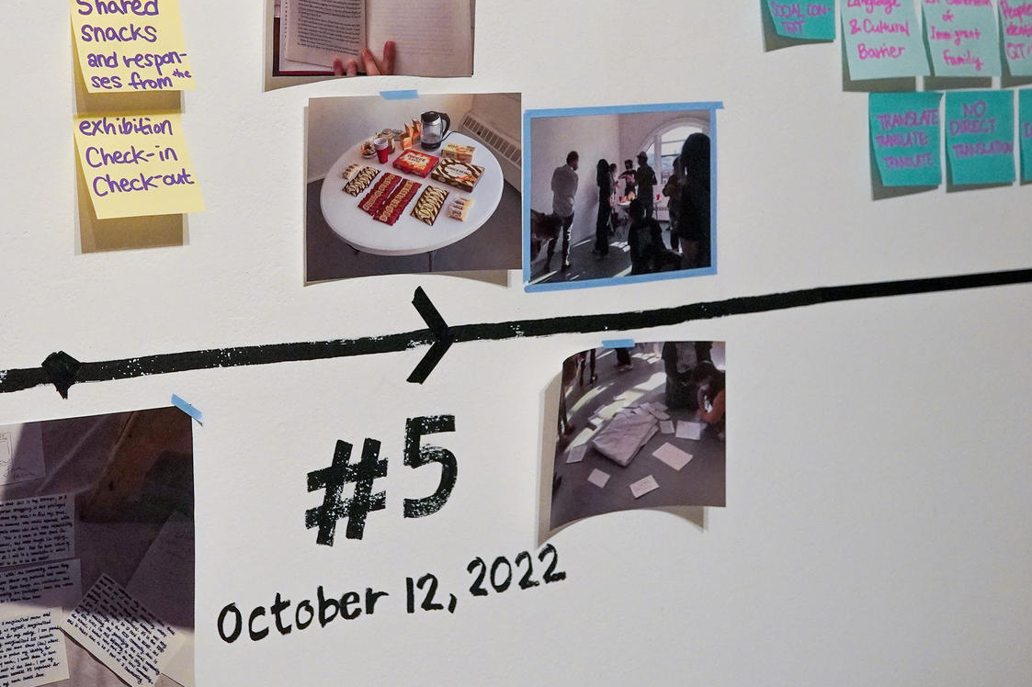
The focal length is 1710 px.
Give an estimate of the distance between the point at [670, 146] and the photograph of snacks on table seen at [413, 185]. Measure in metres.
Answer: 0.21 m
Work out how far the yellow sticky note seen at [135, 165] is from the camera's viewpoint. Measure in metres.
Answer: 1.14 m
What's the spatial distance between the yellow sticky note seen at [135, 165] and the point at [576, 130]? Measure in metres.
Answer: 0.33 m
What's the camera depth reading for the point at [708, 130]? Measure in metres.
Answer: 1.31 m
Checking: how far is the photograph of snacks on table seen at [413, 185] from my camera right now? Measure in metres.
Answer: 1.22 m
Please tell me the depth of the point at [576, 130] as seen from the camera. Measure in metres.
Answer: 1.26 m
